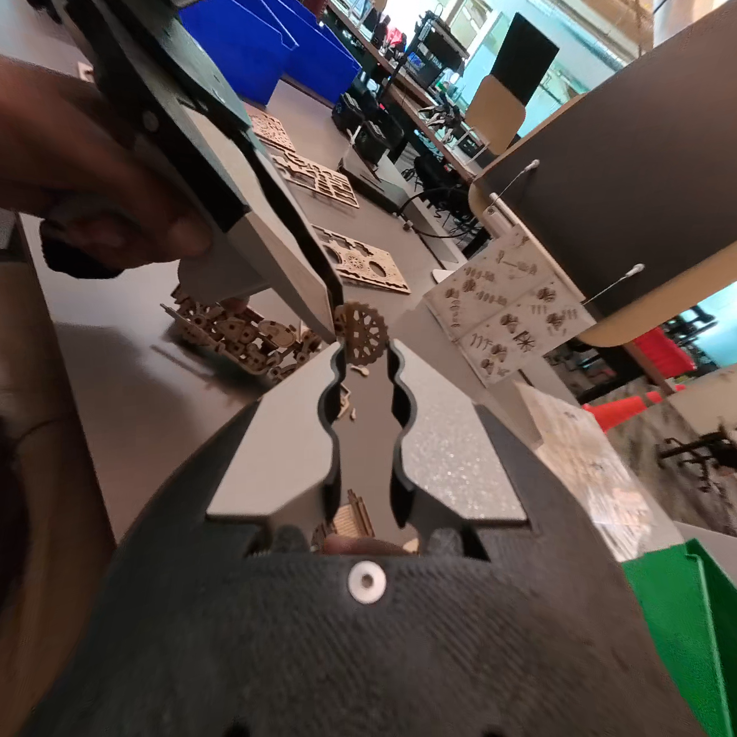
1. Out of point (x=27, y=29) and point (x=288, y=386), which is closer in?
The nearer to the camera, of point (x=27, y=29) and point (x=288, y=386), is point (x=288, y=386).
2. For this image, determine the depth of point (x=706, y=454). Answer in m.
Point (x=706, y=454) has a depth from the camera of 4.176 m.
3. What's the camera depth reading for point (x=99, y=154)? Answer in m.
The estimated depth of point (x=99, y=154) from the camera is 0.117 m.
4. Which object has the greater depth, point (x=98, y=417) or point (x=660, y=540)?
Measured from the camera, the farther of point (x=98, y=417) and point (x=660, y=540) is point (x=660, y=540).
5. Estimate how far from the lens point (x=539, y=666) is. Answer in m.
The estimated depth of point (x=539, y=666) from the camera is 0.042 m.
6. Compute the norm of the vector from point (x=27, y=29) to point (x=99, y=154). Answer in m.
The Euclidean distance from point (x=27, y=29) to point (x=99, y=154) measures 0.400 m.
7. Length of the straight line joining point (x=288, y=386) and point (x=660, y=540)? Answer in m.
Straight-line distance, point (x=288, y=386) to point (x=660, y=540): 0.710 m.
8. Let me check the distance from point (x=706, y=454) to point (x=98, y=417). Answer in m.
Measured point to point, point (x=706, y=454) and point (x=98, y=417) are 6.289 m apart.
